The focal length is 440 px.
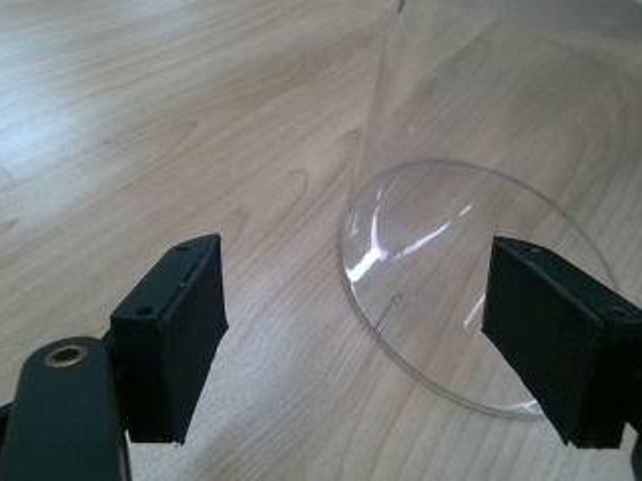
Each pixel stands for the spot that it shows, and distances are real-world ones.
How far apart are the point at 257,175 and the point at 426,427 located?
0.136 meters

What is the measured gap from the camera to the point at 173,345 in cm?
7.0

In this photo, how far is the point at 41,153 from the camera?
0.661 feet

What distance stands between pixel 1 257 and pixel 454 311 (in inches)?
7.34

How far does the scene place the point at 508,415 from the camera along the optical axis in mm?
167

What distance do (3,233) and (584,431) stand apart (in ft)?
0.666

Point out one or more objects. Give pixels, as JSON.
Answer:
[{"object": "glass container", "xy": [454, 201]}]

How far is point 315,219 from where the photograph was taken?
0.208 m

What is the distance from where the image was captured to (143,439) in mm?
73

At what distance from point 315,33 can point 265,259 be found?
201mm

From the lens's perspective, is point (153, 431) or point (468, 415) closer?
point (153, 431)

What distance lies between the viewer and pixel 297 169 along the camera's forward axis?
0.225 m

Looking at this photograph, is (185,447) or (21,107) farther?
(21,107)

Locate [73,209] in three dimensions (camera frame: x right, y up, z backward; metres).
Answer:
(-0.107, 0.013, -0.186)

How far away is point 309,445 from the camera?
5.84 inches

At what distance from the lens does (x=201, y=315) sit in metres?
0.085

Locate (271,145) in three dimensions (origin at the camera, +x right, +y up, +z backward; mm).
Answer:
(-26, 51, -233)

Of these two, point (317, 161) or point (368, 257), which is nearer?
point (368, 257)
